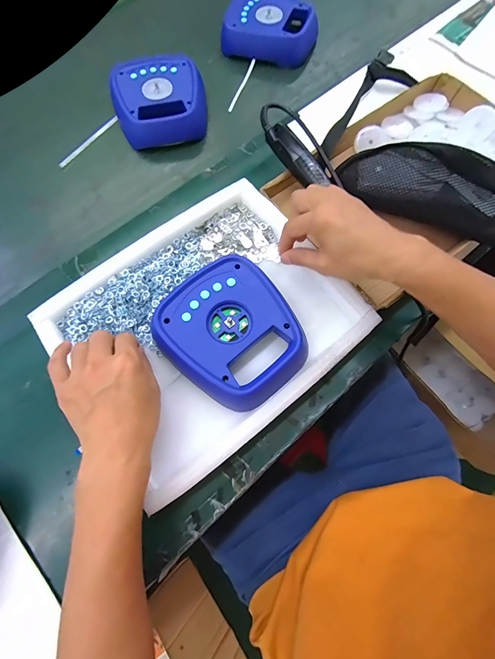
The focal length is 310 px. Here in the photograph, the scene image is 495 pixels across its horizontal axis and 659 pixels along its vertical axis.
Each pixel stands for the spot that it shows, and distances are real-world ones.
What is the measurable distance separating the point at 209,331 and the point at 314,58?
618 mm

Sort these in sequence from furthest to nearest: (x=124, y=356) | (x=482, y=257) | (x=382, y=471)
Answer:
(x=382, y=471)
(x=482, y=257)
(x=124, y=356)

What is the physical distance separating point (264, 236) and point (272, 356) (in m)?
0.179

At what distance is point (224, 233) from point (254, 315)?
144 mm

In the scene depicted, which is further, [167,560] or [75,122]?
[75,122]

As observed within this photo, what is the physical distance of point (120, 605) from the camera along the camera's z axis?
27.1 cm

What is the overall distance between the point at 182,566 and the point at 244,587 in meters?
0.381

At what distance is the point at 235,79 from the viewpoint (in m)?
0.605

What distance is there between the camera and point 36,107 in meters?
0.552

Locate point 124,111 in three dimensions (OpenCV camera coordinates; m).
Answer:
(-0.204, -0.363, 0.520)

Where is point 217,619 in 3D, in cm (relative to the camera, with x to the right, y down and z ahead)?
(-7.1, 69.5, 74.8)

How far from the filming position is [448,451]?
0.523 metres

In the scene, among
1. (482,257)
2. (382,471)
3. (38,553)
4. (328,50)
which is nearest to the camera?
(38,553)

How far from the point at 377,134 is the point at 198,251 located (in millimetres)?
365

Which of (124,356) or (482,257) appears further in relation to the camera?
(482,257)

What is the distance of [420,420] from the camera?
54.3 cm

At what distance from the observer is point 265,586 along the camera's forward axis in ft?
1.446

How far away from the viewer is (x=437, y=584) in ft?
1.030

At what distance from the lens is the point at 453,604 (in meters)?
0.285

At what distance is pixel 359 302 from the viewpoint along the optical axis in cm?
40.5

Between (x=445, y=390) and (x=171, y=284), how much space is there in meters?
0.936

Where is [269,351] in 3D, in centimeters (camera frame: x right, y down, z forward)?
(2.8, 2.8, 39.4)

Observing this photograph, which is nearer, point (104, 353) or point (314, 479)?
point (104, 353)
